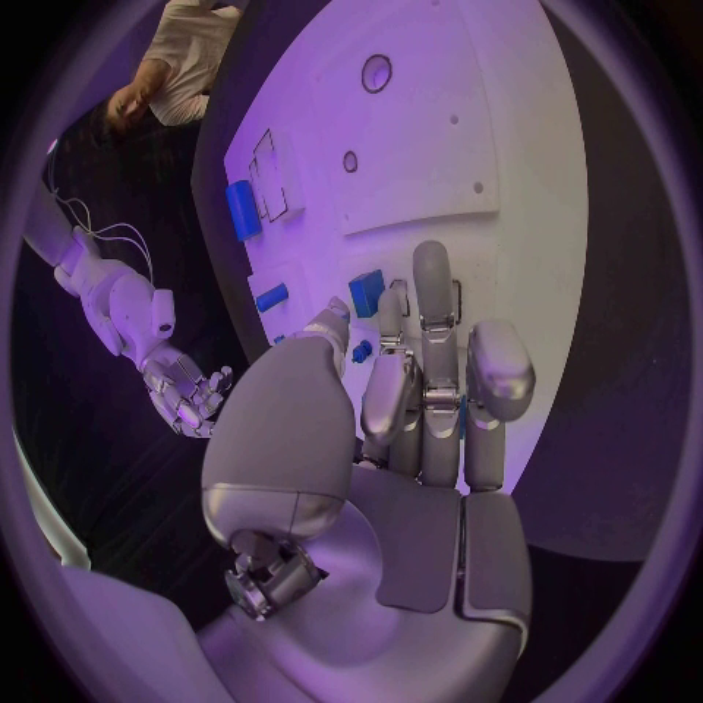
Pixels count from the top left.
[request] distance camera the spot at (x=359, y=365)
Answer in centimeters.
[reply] 21.5
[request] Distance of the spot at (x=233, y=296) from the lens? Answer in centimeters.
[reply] 44.3
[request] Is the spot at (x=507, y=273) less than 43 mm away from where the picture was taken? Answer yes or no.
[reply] No
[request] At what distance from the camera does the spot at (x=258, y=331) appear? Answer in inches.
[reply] 16.1
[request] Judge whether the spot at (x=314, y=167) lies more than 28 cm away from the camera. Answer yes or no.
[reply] No
